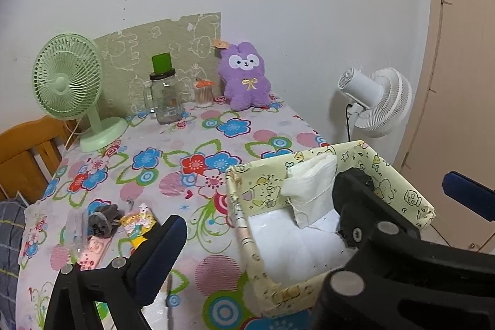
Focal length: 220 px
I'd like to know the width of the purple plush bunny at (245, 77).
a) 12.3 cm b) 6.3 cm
a

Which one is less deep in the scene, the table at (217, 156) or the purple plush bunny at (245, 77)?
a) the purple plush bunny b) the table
b

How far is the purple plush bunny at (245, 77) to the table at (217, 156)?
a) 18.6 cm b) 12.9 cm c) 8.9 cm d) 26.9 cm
d

